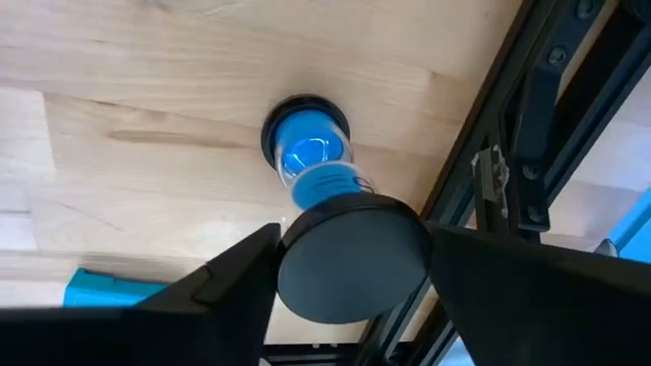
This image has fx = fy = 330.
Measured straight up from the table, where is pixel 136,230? Relative to the table, the height of pixel 136,230 is 0.0 cm.
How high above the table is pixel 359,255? Pixel 359,255 is 9.8 cm above the table.
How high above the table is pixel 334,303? Relative to the table, the height of pixel 334,303 is 10.0 cm.
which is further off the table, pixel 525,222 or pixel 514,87 Of pixel 525,222 and pixel 514,87, pixel 525,222 is higher.
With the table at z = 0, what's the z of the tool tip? The fingertips are 8.2 cm off the table.
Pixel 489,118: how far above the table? Measured up from the table, pixel 489,118 is at 1.7 cm.
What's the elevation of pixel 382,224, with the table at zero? Measured up from the table, pixel 382,224 is at 9.7 cm.
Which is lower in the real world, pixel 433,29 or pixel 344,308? Of pixel 433,29 and pixel 344,308, pixel 433,29 is lower.
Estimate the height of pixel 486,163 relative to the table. Relative to the table, the height of pixel 486,163 is 3.2 cm.
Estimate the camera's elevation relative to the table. The camera is 16.2 cm above the table.
